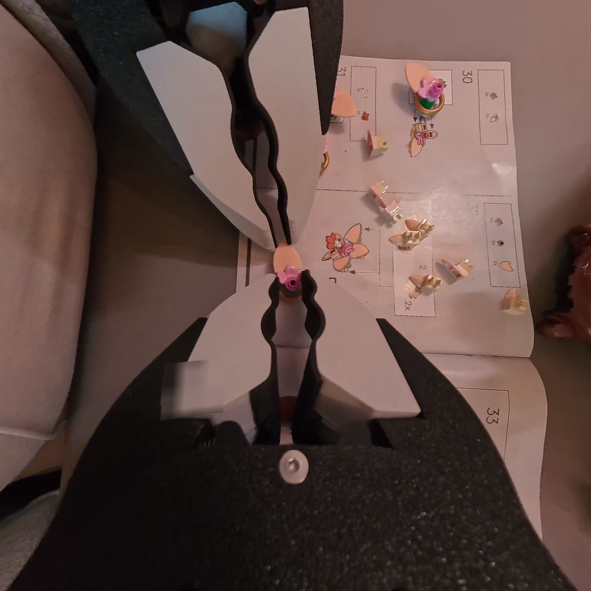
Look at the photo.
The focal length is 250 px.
The picture puts the booklet seen at column 448, row 179 at a depth of 16.1 cm.
The petal seen at column 286, row 257 and the booklet seen at column 448, row 179 are 11.8 cm apart.
In this image, the depth of the petal seen at column 286, row 257 is roughly 14.7 cm.
The point at column 37, row 407 has a depth from the camera of 12.6 cm.
The point at column 226, row 281 sits 15.5 cm from the camera.
The actual distance between the point at column 585, row 522 and the point at column 426, row 170 is close to 21.9 cm.
The estimated depth of the point at column 119, row 230 from the camera is 16.0 cm.
